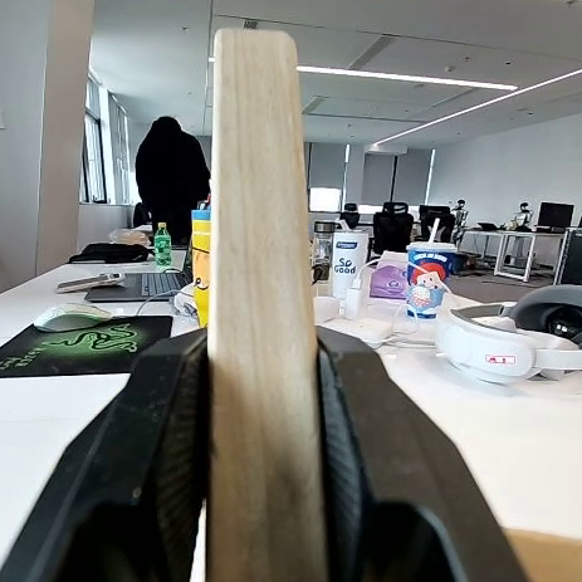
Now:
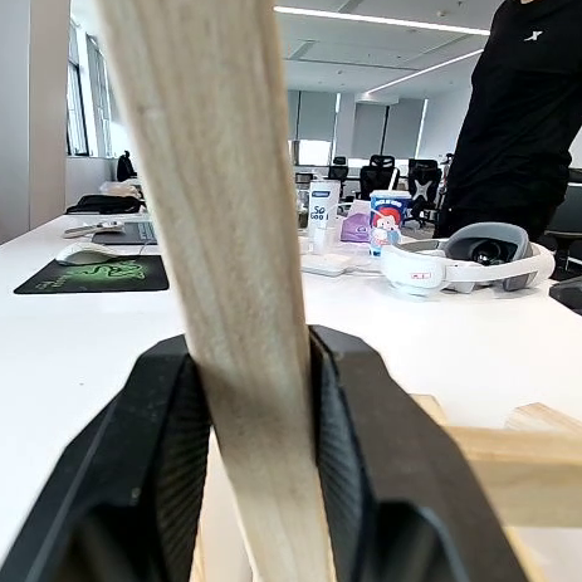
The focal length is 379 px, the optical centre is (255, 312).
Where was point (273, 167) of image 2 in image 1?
moved
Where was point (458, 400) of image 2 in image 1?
out of view
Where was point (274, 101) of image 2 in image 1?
moved
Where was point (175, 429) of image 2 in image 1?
on the gripper
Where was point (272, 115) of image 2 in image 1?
moved
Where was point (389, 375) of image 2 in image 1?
on the gripper
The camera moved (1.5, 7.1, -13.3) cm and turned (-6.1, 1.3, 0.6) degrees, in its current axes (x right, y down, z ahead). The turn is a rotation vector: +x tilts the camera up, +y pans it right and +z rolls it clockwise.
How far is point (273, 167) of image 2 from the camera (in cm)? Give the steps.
Match in image 1: it moved, so can't triangulate
Depth by eye ≈ 6.3 cm
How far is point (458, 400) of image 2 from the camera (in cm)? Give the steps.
Match in image 1: out of view, so can't triangulate
Depth by eye ≈ 31.1 cm
